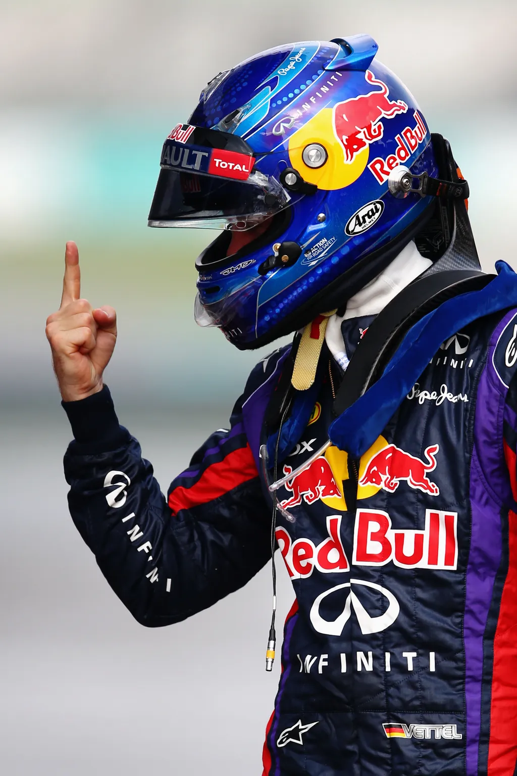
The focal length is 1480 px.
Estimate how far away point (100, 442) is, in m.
1.492
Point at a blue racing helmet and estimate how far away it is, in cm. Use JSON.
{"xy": [300, 184], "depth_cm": 144.9}
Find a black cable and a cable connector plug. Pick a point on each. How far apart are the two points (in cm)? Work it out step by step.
Black cable: at (273, 548), depth ≈ 145.8 cm
Cable connector plug: at (270, 649), depth ≈ 145.2 cm
Offset across the image ≈ 9.8 cm
Depth offset = 145.8 - 145.2 = 0.6 cm
Distance = sqrt(offset across the image^2 + depth offset^2) = sqrt(9.8^2 + 0.6^2) = 9.8 cm
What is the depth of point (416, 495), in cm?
132.4
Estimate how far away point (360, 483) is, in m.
1.347
